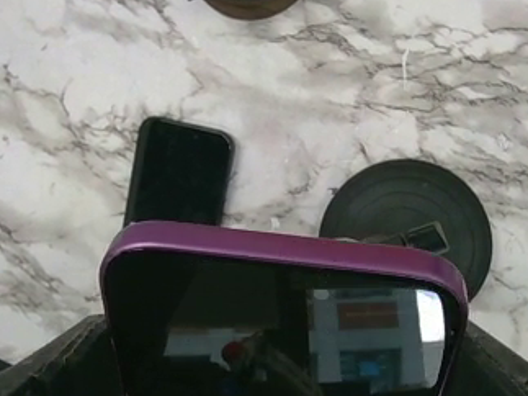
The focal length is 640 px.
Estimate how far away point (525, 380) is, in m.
0.100
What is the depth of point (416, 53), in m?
0.416
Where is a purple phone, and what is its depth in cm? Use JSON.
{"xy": [285, 359], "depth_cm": 13.8}
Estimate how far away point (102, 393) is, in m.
0.128
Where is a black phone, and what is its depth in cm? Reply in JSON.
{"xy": [182, 161], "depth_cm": 44.6}
